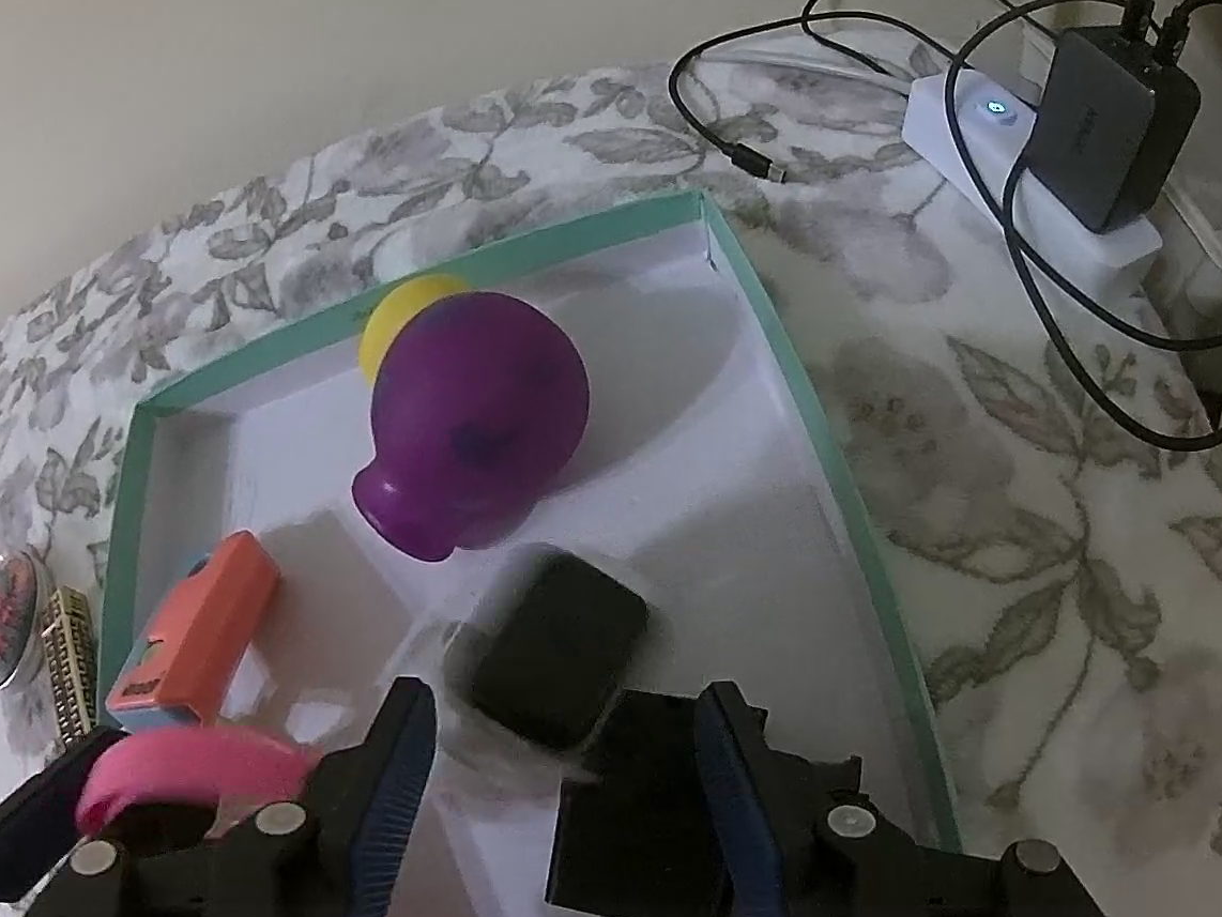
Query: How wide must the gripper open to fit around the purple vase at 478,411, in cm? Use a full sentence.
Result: To fit around the purple vase at 478,411, the fingers should spread 5.3 cm.
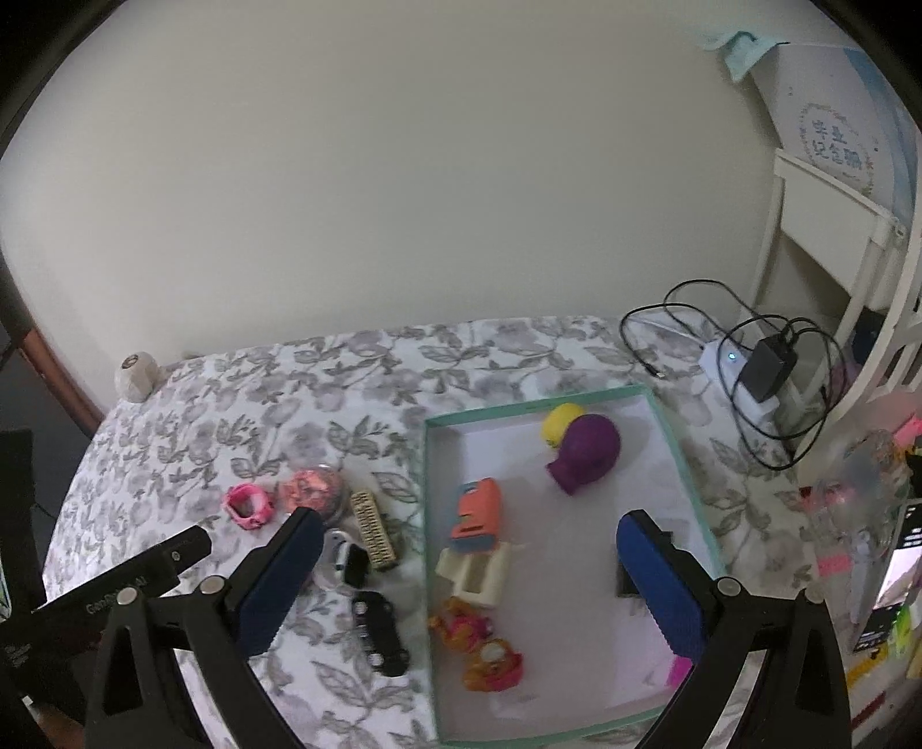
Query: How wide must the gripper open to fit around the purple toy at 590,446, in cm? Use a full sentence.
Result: To fit around the purple toy at 590,446, the fingers should spread 6.6 cm.
